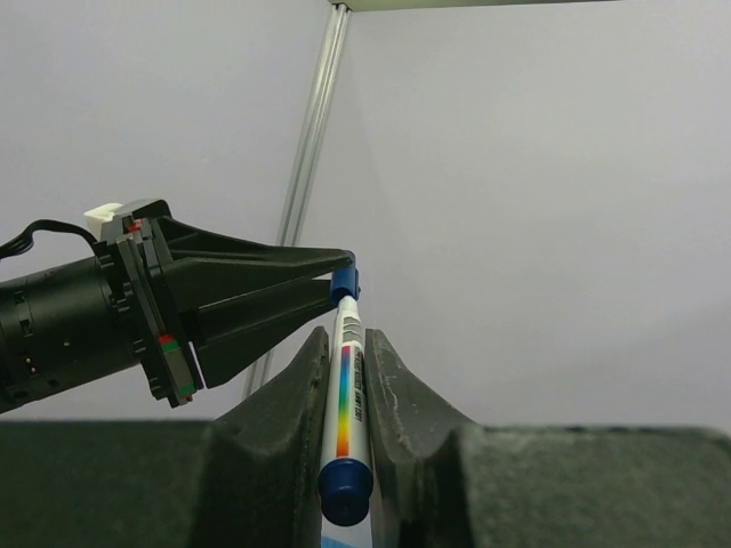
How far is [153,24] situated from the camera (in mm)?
660

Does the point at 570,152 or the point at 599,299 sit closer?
the point at 599,299

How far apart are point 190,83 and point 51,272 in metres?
0.588

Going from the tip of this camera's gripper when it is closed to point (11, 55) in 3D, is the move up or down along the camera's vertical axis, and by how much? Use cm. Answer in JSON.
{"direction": "up", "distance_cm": 26.0}

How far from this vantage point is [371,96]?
0.908 meters

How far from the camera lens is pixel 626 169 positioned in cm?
68.7

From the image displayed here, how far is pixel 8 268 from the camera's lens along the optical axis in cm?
54.4

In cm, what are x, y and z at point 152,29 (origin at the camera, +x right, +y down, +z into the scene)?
(-28.9, -33.2, 65.9)

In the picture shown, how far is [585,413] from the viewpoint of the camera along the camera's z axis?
0.671 meters

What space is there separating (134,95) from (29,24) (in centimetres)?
13.6

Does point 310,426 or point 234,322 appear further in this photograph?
point 234,322

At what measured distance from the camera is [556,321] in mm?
703

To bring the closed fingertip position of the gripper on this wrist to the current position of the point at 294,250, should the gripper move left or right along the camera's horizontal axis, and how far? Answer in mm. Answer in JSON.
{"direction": "left", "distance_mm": 29}

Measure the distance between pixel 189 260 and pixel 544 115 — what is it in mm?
688

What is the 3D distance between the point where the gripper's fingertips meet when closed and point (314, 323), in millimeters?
699

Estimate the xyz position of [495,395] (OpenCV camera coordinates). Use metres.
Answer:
(0.191, 0.180, 0.731)

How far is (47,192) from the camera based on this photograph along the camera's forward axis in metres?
0.568

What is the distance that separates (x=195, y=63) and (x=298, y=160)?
267 mm

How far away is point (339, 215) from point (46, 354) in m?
0.721

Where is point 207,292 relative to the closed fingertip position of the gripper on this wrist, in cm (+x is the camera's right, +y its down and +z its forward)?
(-6.1, -1.2, 5.6)

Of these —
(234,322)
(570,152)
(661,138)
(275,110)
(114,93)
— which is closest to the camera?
(234,322)

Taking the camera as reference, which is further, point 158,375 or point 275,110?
point 275,110

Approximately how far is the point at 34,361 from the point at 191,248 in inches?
3.36

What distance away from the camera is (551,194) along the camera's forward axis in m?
0.732

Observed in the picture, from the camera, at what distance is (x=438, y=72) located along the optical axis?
0.848 meters

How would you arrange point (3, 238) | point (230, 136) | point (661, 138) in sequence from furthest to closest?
point (230, 136), point (661, 138), point (3, 238)

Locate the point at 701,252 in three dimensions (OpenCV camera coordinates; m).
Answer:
(0.424, -0.026, 0.631)
